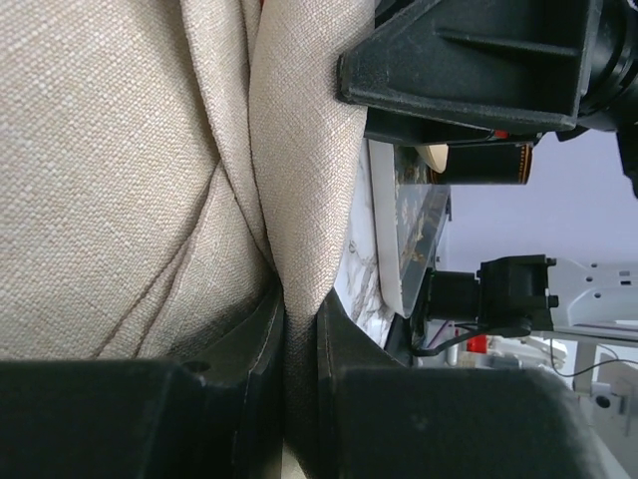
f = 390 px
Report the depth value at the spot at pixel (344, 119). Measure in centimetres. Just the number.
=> 11.8
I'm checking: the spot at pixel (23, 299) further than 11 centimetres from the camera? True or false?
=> false
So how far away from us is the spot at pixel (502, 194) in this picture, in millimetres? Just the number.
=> 702
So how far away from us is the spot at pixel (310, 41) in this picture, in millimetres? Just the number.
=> 115
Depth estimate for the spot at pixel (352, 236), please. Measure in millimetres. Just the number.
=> 249
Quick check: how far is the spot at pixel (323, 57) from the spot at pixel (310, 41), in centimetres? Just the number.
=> 0.6
